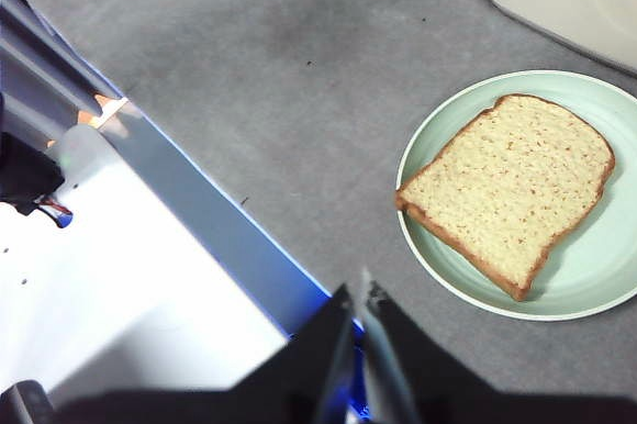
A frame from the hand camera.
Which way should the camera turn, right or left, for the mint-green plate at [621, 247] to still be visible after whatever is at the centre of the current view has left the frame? Right
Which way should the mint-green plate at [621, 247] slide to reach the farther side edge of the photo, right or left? Left
